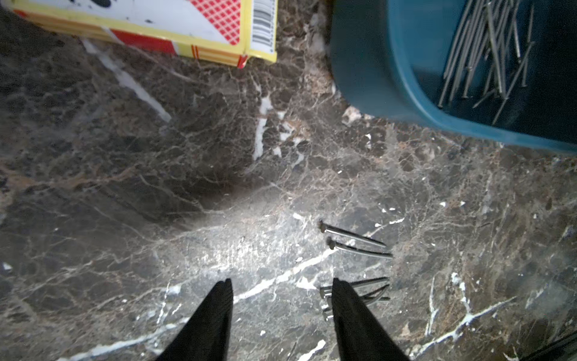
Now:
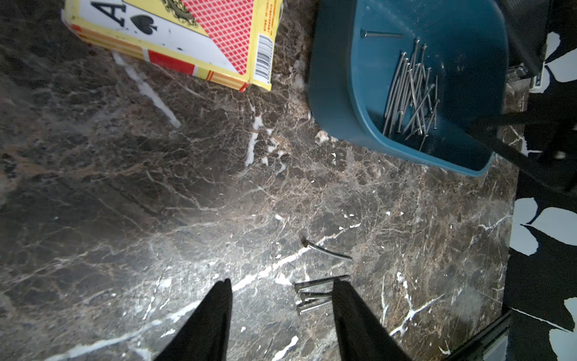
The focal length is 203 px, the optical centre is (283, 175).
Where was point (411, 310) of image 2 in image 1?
[469, 314]
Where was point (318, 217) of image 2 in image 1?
[348, 214]
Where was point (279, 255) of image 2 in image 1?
[300, 258]
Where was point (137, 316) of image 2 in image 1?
[150, 320]
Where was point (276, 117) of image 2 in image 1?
[289, 95]
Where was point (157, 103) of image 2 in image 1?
[141, 95]
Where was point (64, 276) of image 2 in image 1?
[75, 284]
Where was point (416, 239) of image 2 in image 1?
[481, 233]
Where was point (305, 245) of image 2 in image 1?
[331, 246]
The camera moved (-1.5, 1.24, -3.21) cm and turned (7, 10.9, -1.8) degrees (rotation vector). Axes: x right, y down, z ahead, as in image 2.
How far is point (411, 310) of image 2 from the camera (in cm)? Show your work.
Same point in image 1: (469, 314)
Lens distortion: small, but non-square pixels can throw off triangulation
Depth by eye ≈ 29.9 cm
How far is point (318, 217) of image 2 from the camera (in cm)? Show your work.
Same point in image 1: (348, 214)
Lens distortion: small
Corrected for the turn = (348, 214) rotated by (-7, -10.9, 1.8) degrees = (307, 240)
Shift in y = 240 - 217 = 23 px
Pixels from centre = 240 - 175 = 65 px
Depth = (focal length × move down - pixels from centre × move ahead) / shift = (203 × 1.24 - 65 × (-3.21)) / 23 = (251.72 - (-208.65)) / 23 = 460.37 / 23 = 20.0 cm
